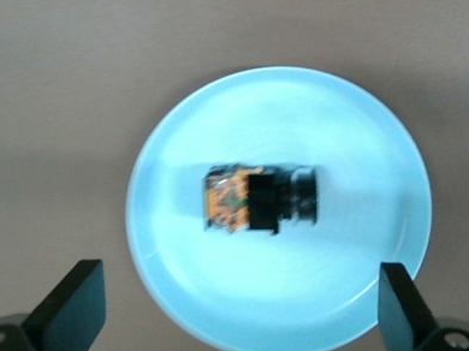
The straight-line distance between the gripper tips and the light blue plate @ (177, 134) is 14.1cm.
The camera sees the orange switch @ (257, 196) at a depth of 27.3cm.
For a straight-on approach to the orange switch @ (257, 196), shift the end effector 0.3cm to the right and 0.3cm up.
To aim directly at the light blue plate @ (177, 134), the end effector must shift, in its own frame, up.
